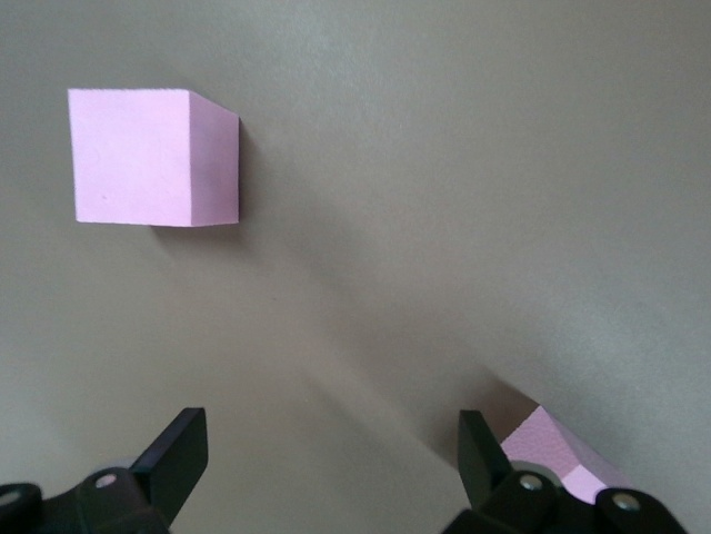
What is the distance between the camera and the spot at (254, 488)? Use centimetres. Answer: 28.3 centimetres.
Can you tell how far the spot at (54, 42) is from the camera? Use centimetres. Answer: 25.3 centimetres.
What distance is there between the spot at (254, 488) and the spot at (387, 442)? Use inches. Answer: 3.7 inches.
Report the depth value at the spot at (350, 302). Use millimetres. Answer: 257 millimetres.
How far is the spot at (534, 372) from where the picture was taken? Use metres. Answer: 0.252 metres.
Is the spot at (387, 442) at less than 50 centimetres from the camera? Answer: Yes.
